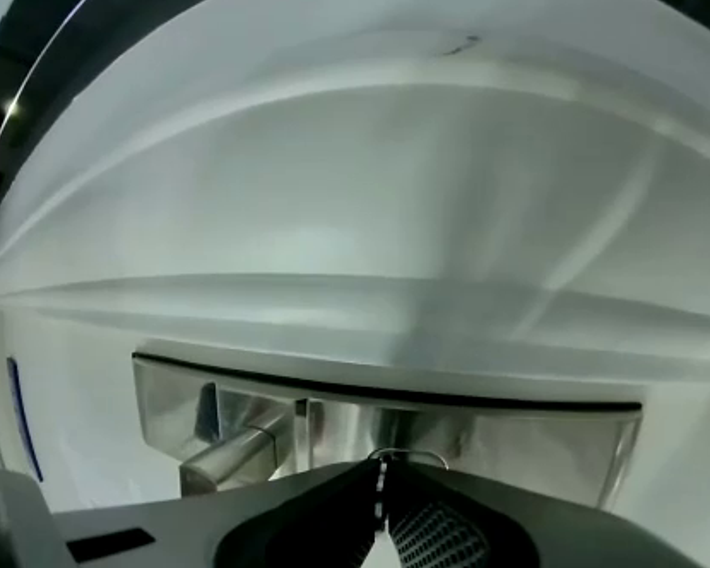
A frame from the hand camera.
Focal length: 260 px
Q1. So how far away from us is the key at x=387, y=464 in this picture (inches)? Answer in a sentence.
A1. By my estimate, the key at x=387, y=464 is 3.4 inches from the camera.

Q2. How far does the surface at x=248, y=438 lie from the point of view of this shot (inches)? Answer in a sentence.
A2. The distance between the camera and the surface at x=248, y=438 comes out to 4.6 inches.

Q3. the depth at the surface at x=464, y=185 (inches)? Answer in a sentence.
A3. The surface at x=464, y=185 appears at a camera distance of 3.0 inches.

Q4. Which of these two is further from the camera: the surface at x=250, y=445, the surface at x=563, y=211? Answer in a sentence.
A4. Between the surface at x=250, y=445 and the surface at x=563, y=211, the object deeper in the scene is the surface at x=250, y=445.

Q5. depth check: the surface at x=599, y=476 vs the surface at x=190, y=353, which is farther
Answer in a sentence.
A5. For the surface at x=599, y=476 versus the surface at x=190, y=353, the deeper object is the surface at x=190, y=353.

